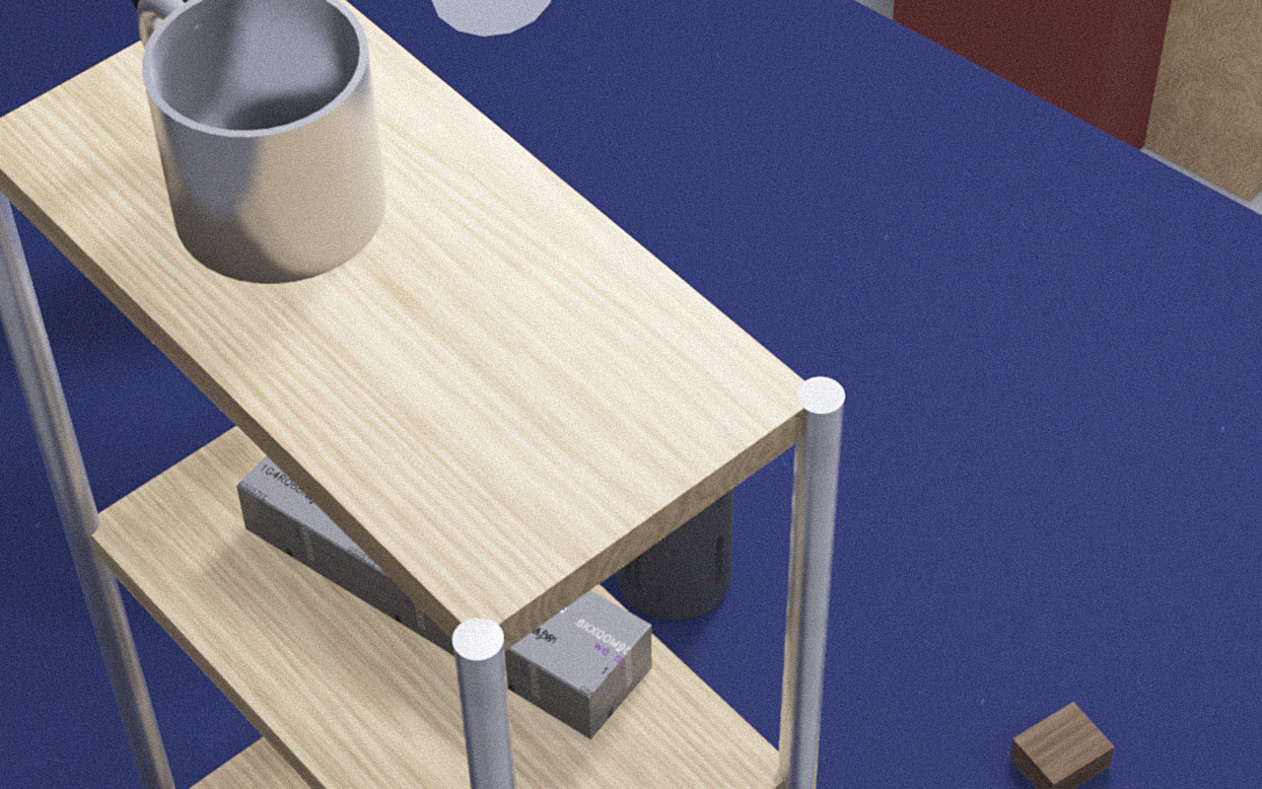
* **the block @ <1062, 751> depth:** 4.6 ft
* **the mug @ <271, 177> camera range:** 3.0 ft
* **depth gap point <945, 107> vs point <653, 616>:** 0.9 ft
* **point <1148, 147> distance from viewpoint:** 9.0 ft
